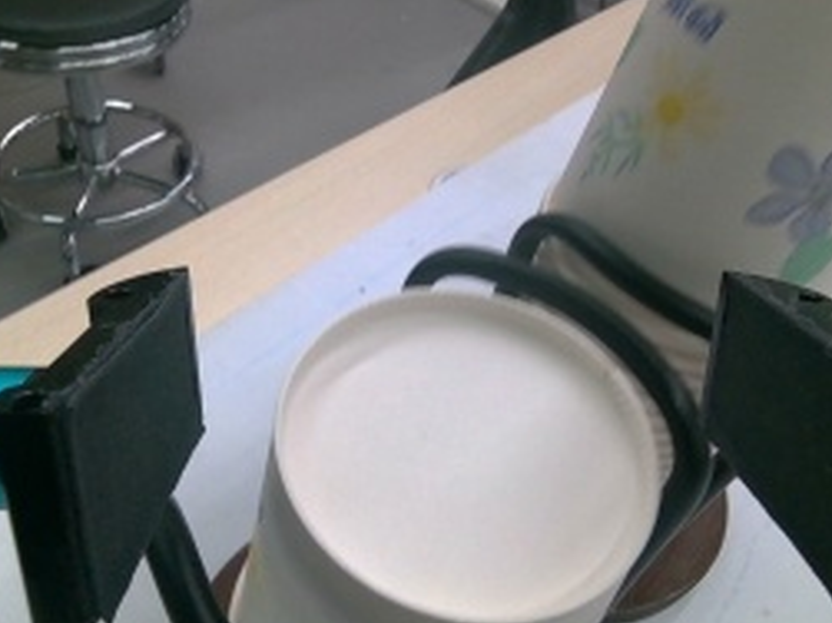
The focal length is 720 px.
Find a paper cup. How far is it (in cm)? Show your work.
Location: (462, 492)
Opposite edges: (269, 466), (636, 556)
Apparent size = √((636 − 269)² + (556 − 466)²) = 378 px
Physical size ≈ 4.8 cm
Distance from the camera = focal length × physical size ÷ apparent size = 720 × 4.8 ÷ 378 = 9.1 cm
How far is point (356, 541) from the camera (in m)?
0.09
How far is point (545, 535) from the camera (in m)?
0.09
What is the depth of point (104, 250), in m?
1.14
